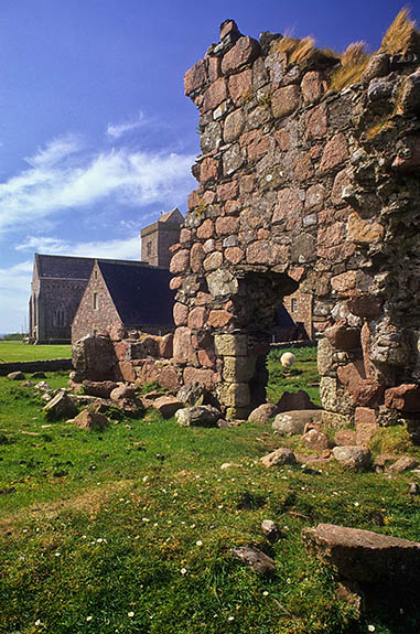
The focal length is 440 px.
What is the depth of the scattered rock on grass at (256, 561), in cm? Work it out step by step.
Endpoints: (235, 547), (273, 571)
Real span ≈ 28.1 cm
Span in the image = √((273 − 235)² + (571 − 547)²) = 45 px
Distance from the camera = focal length × real span / span in the image = 440 × 28.1 / 45 = 274.8 cm
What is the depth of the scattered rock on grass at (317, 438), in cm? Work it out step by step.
Endpoints: (302, 440), (329, 440)
Real span ≈ 32.7 cm
Span in the image = 329 − 302 = 27 px
Distance from the camera = focal length × real span / span in the image = 440 × 32.7 / 27 = 532.9 cm
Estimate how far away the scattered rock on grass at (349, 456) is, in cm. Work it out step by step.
Endpoints: (332, 455), (371, 458)
Real span ≈ 40.6 cm
Span in the image = √((371 − 332)² + (458 − 455)²) = 39 px
Distance from the camera = focal length × real span / span in the image = 440 × 40.6 / 39 = 458.1 cm
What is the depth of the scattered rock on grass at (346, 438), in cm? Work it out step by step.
Endpoints: (334, 437), (356, 437)
Real span ≈ 26.5 cm
Span in the image = 356 − 334 = 22 px
Distance from the camera = focal length × real span / span in the image = 440 × 26.5 / 22 = 530.0 cm
